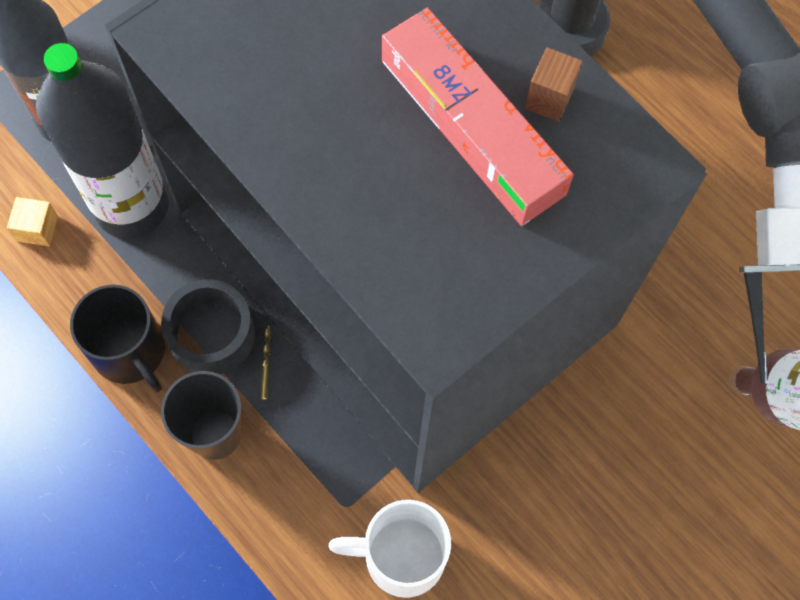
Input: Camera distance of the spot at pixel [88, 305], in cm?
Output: Approx. 121.2 cm.
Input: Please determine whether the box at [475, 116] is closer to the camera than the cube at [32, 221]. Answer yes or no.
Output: Yes.
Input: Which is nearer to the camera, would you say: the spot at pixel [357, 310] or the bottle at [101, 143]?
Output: The spot at pixel [357, 310].
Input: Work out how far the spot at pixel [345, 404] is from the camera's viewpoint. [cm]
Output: Approx. 124.2 cm.
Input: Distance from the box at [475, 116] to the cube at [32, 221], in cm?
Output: Approx. 60.3 cm.
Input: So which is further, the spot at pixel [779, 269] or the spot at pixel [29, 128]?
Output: The spot at pixel [29, 128].
